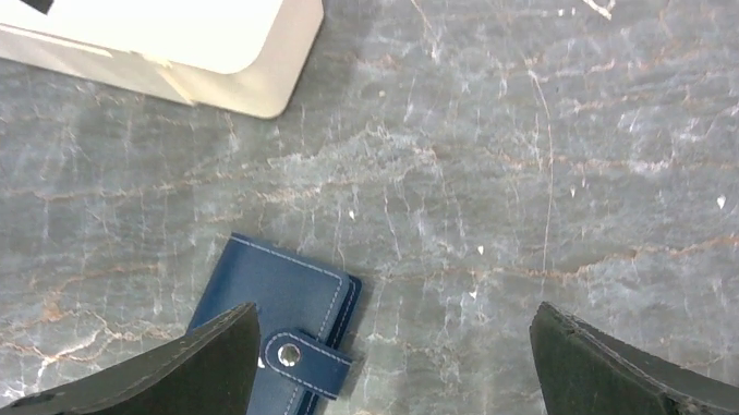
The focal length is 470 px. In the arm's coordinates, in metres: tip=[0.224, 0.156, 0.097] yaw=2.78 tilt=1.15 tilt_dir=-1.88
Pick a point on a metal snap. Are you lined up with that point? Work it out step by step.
Metal snap: at (288, 354)
Where the gripper would land if lowered straight down: (419, 339)
Offset right in the picture ~ -0.058 m
Offset up in the picture ~ -0.009 m
Picture right, in the arm's axes = (cos(yaw), sin(yaw)) = (cos(2.78), sin(2.78)) = (-0.935, 0.354)
Picture up, in the arm's axes = (-sin(yaw), cos(yaw)) = (-0.354, -0.935)
Move = offset right * picture right + offset up * picture up = -0.058 * (-0.935, 0.354) + (-0.009) * (-0.354, -0.935) = (0.057, -0.012) m
New position = tip + move = (0.224, 0.156) + (0.057, -0.012) = (0.281, 0.144) m
Length of the move = sqrt(0.057**2 + (-0.012)**2) = 0.058 m
Lined up (within 0.02 m)? 0.058 >= 0.02, so no
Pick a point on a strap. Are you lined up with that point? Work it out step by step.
Strap: at (314, 365)
Where the gripper would land if lowered straight down: (419, 339)
Offset right in the picture ~ -0.046 m
Offset up in the picture ~ -0.013 m
Picture right, in the arm's axes = (cos(yaw), sin(yaw)) = (cos(2.78), sin(2.78)) = (-0.935, 0.354)
Picture up, in the arm's axes = (-sin(yaw), cos(yaw)) = (-0.354, -0.935)
Move = offset right * picture right + offset up * picture up = -0.046 * (-0.935, 0.354) + (-0.013) * (-0.354, -0.935) = (0.048, -0.004) m
New position = tip + move = (0.224, 0.156) + (0.048, -0.004) = (0.272, 0.152) m
Length of the move = sqrt(0.048**2 + (-0.004)**2) = 0.048 m
Lined up (within 0.02 m)? 0.048 >= 0.02, so no
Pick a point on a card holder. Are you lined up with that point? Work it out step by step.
Card holder: at (304, 294)
Where the gripper would land if lowered straight down: (419, 339)
Offset right in the picture ~ -0.055 m
Offset up in the picture ~ 0.021 m
Picture right, in the arm's axes = (cos(yaw), sin(yaw)) = (cos(2.78), sin(2.78)) = (-0.935, 0.354)
Picture up, in the arm's axes = (-sin(yaw), cos(yaw)) = (-0.354, -0.935)
Move = offset right * picture right + offset up * picture up = -0.055 * (-0.935, 0.354) + 0.021 * (-0.354, -0.935) = (0.044, -0.039) m
New position = tip + move = (0.224, 0.156) + (0.044, -0.039) = (0.268, 0.117) m
Length of the move = sqrt(0.044**2 + (-0.039)**2) = 0.059 m
Lined up (within 0.02 m)? 0.059 >= 0.02, so no
